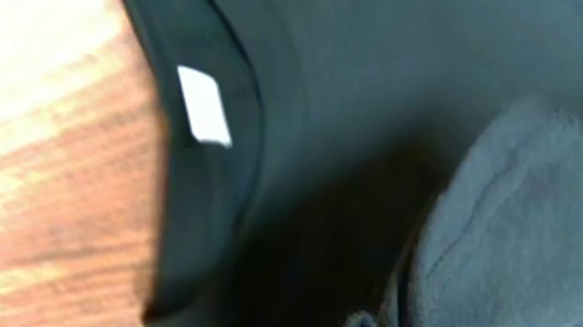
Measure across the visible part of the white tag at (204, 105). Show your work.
True span ≈ 3.1 cm
Endpoints: (196, 70), (213, 143)
Span in the image = √((213 − 196)² + (143 − 70)²) = 75 px
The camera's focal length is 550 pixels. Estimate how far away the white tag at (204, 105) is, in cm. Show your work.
Distance from the camera = focal length × true span ÷ span in the image = 550 × 3.1 ÷ 75 = 22.7 cm
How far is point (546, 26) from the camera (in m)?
0.255
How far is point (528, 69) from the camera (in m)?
0.257
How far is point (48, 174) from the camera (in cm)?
22.6
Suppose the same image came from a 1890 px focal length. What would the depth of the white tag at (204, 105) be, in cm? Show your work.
Distance from the camera = focal length × true span ÷ span in the image = 1890 × 3.1 ÷ 75 = 78.1 cm
